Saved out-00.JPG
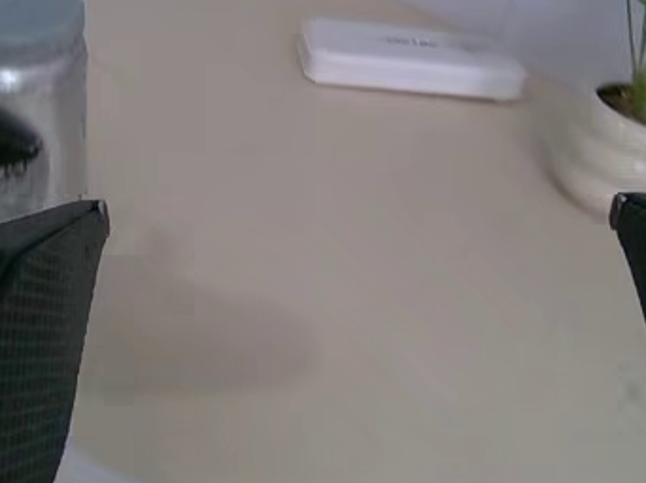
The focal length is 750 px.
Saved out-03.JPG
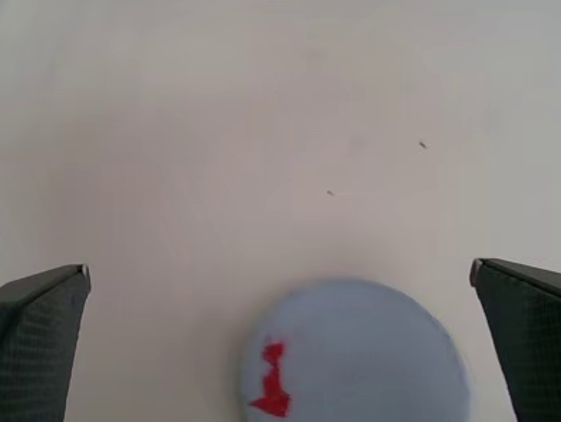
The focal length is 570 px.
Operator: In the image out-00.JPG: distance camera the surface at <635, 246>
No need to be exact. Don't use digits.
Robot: one hundred millimetres
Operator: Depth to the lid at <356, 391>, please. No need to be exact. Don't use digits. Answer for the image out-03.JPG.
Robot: one hundred twenty-four millimetres
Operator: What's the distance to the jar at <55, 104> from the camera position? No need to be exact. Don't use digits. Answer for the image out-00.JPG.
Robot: two hundred seventy-four millimetres
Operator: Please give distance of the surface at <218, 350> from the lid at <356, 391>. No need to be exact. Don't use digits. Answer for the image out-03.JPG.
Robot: thirty-three millimetres
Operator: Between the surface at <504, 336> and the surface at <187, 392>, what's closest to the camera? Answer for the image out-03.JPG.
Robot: the surface at <504, 336>
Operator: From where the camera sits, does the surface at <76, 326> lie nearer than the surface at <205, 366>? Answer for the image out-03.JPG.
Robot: yes
